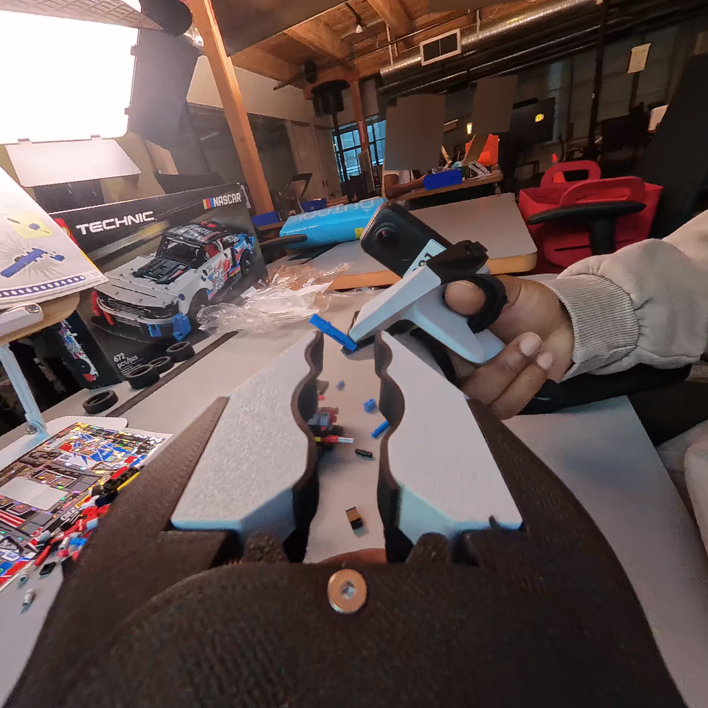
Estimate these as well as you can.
| camera range to point (x=549, y=624) (millimetres) | 46 |
| point (x=389, y=209)–point (x=503, y=221) distance (millimetres) | 841 |
| point (x=503, y=221) camera depth (millimetres) | 960 |
| depth to point (x=389, y=209) (millimetres) | 265 |
| camera-to-point (x=203, y=4) distance (millimetres) | 3304 |
| estimated depth of point (x=4, y=549) (millimetres) | 271 |
